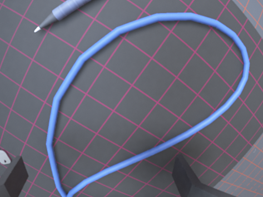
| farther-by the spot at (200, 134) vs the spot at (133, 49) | 3.3 centimetres |
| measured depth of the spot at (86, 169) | 16.3 centimetres |
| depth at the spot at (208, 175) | 18.6 centimetres |
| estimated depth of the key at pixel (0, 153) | 14.5 centimetres |
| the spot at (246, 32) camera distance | 13.4 centimetres |
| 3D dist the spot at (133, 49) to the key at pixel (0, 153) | 17.3 centimetres |
